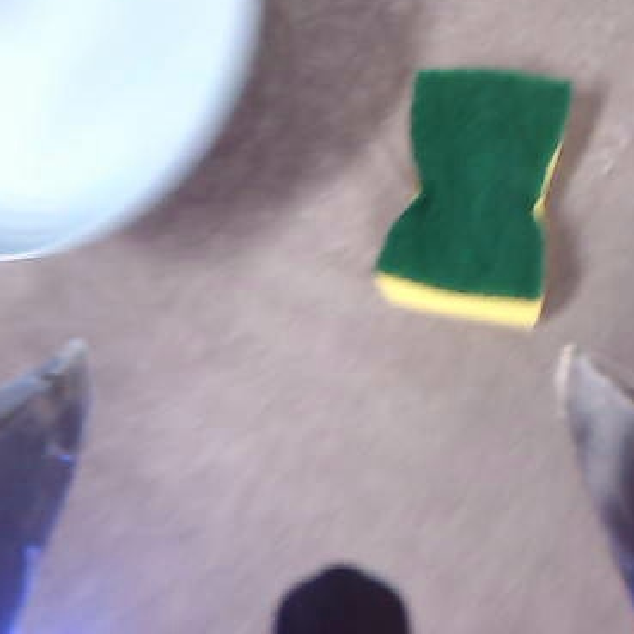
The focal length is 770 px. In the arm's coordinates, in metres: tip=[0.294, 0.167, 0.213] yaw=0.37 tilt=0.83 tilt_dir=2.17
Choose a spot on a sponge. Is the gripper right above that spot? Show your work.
Sponge: pixel (463, 255)
Going straight down, the gripper lands at: (446, 487)
Error right in the picture ≈ 0.015 m
Error up in the picture ≈ 0.084 m
Picture right, in the arm's axes = (cos(yaw), sin(yaw)) = (cos(0.37), sin(0.37)) = (0.932, 0.362)
Picture up, in the arm's axes = (-sin(yaw), cos(yaw)) = (-0.362, 0.932)
Move = error right × picture right + error up × picture up = 0.015 × (0.932, 0.362) + 0.084 × (-0.362, 0.932) = (-0.016, 0.084) m
Goal = tip + move = (0.294, 0.167) + (-0.016, 0.084) = (0.278, 0.251) m
Length of the move = √((-0.016)² + 0.084²) = 0.086 m
Lined up (within 0.02 m)? 0.086 ≥ 0.02, so no
